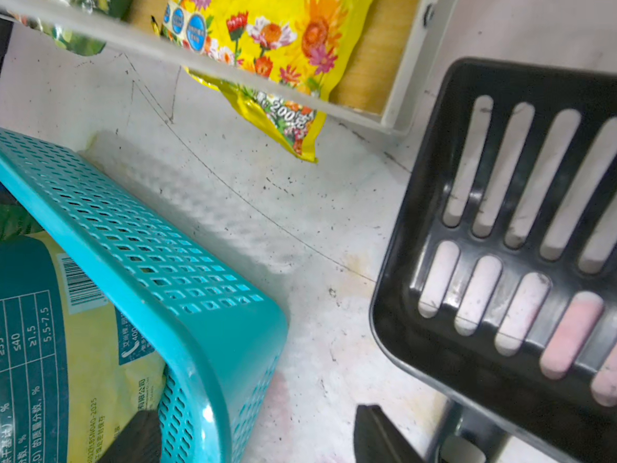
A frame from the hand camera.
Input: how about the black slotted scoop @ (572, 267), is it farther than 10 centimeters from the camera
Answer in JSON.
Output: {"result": true}
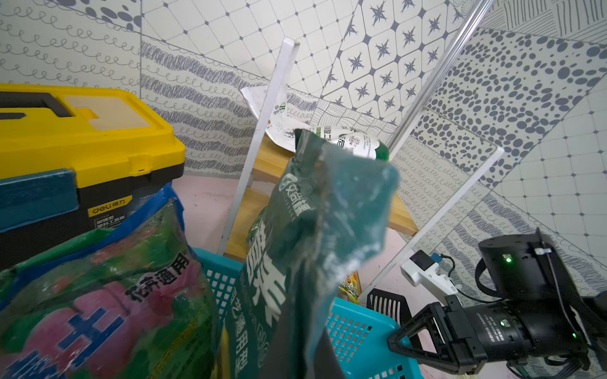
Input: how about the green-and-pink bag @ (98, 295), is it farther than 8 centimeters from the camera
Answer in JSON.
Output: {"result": true}
